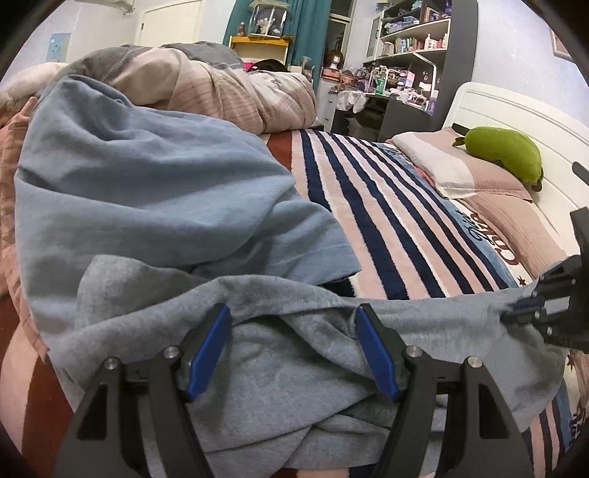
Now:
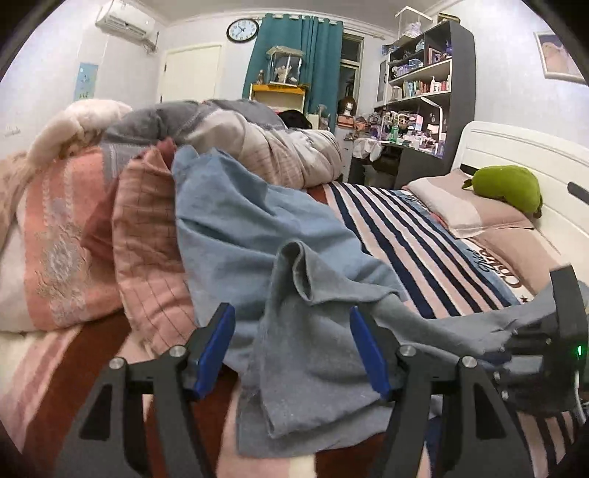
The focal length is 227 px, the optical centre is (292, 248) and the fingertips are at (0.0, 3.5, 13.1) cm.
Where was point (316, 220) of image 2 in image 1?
[207, 146]
